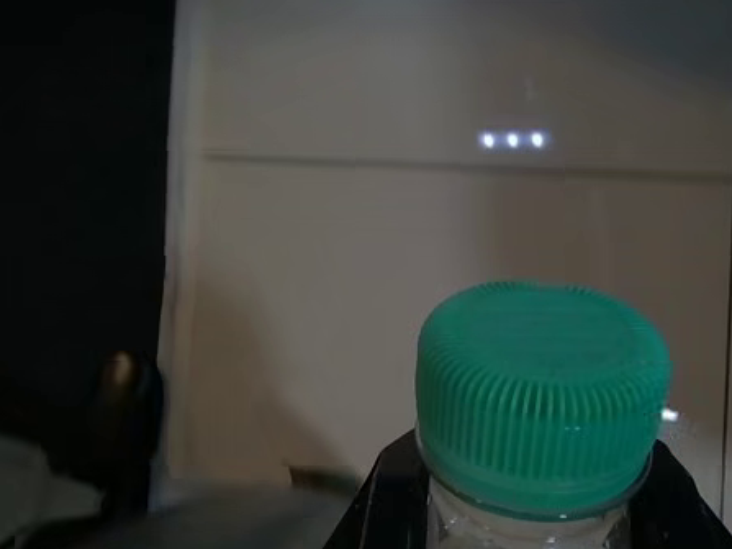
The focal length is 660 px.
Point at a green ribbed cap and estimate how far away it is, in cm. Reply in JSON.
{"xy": [546, 379], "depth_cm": 6.6}
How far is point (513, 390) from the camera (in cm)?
6.6
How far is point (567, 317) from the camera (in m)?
0.075
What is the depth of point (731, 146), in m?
0.675
